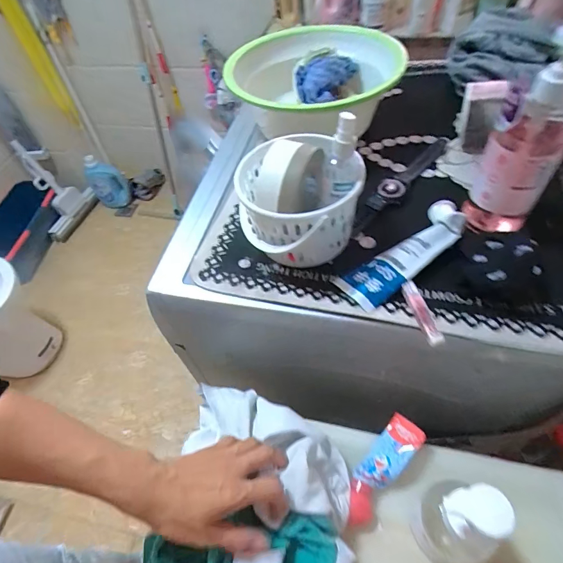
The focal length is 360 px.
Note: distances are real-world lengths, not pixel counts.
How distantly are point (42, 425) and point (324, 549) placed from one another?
0.284 metres

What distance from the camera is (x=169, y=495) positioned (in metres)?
0.321

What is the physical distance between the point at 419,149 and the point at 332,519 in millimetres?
502

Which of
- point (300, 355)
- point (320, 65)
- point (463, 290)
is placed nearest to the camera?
point (463, 290)

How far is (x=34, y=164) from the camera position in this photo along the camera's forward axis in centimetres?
181.8

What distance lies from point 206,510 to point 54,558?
0.985 ft

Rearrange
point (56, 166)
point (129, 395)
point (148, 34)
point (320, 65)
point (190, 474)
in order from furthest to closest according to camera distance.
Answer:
point (56, 166), point (148, 34), point (129, 395), point (320, 65), point (190, 474)

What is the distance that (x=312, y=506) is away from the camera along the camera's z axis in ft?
1.202

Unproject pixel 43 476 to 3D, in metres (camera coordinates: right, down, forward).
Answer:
(-0.190, 0.155, 0.291)

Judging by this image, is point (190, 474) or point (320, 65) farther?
point (320, 65)

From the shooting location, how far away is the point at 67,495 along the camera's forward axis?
117.6 centimetres

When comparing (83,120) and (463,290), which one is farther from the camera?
(83,120)

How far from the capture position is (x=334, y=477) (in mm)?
415

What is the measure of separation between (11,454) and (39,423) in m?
0.027

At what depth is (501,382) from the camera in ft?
1.354

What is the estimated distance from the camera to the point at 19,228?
185.8cm

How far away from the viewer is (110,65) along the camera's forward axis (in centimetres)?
182.4

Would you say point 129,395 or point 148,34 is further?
point 148,34

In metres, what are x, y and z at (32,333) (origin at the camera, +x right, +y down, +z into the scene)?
(-1.026, 0.213, 1.501)

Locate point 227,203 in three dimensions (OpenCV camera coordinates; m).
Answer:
(-0.074, -0.108, 0.507)

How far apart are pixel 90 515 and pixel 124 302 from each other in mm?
819

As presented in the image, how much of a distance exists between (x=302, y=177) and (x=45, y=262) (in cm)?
199.6

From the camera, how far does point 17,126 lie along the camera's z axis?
70.97 inches
